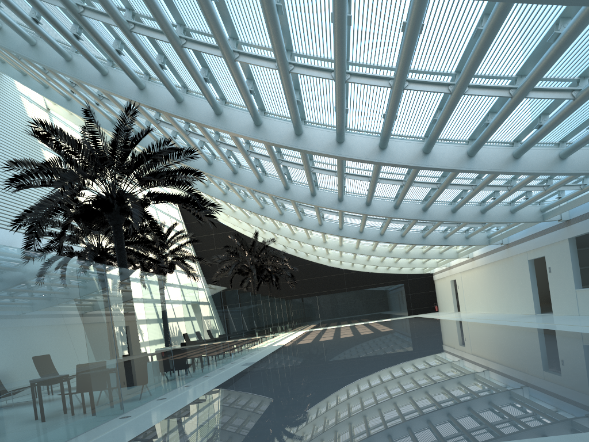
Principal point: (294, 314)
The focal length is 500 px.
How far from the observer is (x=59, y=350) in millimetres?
7074

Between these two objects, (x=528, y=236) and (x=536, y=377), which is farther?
(x=528, y=236)

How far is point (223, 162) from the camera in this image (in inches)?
722

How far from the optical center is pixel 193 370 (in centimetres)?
1302

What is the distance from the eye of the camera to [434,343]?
14553mm

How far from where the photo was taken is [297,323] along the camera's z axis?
135 ft

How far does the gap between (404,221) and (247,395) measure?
13190mm

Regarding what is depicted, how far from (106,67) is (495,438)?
11.7 metres

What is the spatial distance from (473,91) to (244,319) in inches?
552

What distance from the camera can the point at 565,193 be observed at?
54.3 ft

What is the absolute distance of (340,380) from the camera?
9.63 meters

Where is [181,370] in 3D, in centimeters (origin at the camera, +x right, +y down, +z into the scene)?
(-272, 136, 1208)

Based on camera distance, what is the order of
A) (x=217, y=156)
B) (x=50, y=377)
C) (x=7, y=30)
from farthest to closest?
(x=217, y=156) → (x=7, y=30) → (x=50, y=377)

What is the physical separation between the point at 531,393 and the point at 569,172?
6802 millimetres

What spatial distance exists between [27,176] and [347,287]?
3276 centimetres

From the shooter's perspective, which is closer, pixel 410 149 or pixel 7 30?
pixel 410 149

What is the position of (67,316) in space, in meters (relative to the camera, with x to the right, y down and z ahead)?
(-3.35, 0.04, 7.38)

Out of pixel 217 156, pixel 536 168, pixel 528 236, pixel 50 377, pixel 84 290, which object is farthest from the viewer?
pixel 528 236

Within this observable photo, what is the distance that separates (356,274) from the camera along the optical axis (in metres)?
41.9

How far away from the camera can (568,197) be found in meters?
14.6

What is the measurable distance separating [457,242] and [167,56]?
53.4 feet

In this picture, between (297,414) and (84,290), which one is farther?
(84,290)

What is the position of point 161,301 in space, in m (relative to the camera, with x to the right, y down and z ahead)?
(-3.02, -0.30, 11.37)
